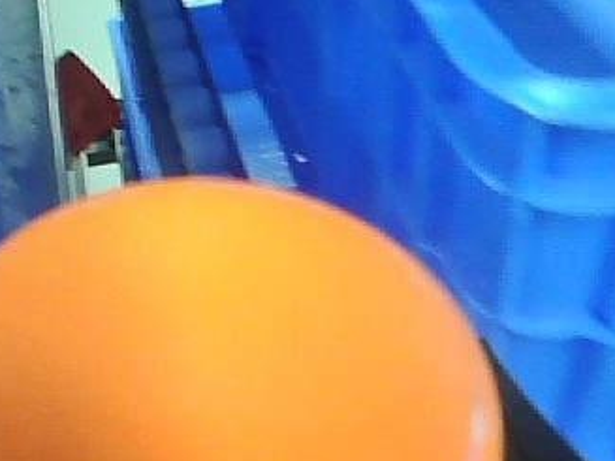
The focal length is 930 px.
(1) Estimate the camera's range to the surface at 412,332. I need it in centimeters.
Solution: 8.5 cm.
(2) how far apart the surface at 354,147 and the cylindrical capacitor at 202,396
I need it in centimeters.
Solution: My estimate is 26.0 cm.
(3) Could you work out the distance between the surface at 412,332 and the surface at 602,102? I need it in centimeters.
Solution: Approximately 13.4 cm.
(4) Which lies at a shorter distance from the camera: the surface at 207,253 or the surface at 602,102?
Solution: Looks like the surface at 207,253.
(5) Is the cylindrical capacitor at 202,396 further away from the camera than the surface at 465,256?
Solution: no
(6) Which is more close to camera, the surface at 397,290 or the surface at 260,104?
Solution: The surface at 397,290 is in front.
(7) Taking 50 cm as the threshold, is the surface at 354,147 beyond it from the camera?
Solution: no
